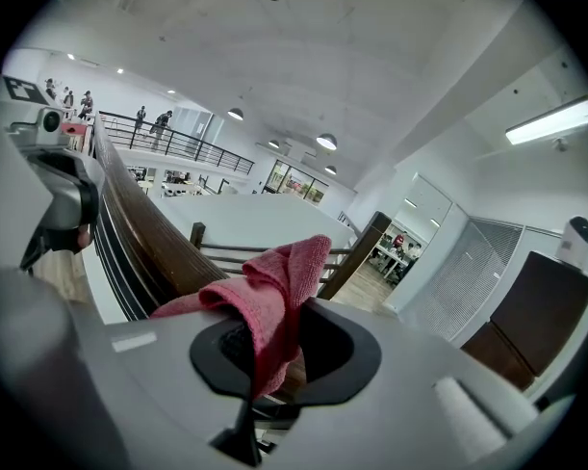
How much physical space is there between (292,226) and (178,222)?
2052 millimetres

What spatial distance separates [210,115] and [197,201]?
5.495 meters

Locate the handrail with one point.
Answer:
(143, 226)

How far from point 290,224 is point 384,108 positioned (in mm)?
3017

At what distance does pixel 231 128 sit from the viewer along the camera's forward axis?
488.6 centimetres

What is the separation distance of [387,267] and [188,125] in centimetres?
982.7

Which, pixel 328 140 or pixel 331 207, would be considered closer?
pixel 328 140

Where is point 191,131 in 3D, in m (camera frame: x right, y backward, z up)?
(-4.538, -4.730, 4.537)

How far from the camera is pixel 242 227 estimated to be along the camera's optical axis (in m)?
1.730

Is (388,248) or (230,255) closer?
(230,255)

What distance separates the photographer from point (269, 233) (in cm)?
163.4

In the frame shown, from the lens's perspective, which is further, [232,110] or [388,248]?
[388,248]

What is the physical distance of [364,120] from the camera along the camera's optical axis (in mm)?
2682

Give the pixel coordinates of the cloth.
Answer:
(272, 295)

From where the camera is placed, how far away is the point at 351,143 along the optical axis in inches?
155.45

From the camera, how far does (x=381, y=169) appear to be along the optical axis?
226.9cm

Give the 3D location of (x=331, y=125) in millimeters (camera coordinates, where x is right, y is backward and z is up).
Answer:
(1124, -3572, 3210)

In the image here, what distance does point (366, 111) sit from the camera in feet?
7.695

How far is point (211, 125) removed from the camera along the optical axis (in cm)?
454.3
